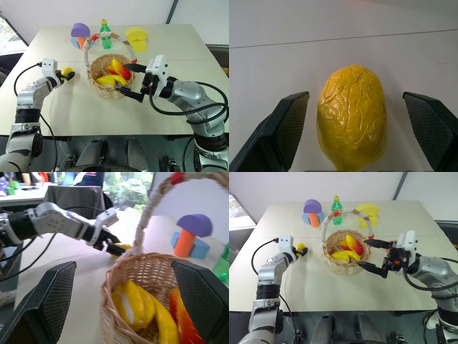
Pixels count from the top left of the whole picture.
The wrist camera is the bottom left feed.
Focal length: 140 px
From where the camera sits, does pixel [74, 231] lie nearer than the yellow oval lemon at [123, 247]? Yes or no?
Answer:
Yes
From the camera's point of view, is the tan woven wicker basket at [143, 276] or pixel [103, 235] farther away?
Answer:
Pixel [103, 235]
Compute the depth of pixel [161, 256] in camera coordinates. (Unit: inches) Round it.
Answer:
11 in
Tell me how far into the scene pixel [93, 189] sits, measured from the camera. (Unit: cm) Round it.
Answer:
97 cm
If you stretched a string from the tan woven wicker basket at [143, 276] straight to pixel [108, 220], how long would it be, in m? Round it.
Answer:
0.16 m
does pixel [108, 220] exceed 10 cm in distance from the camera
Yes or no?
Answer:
Yes
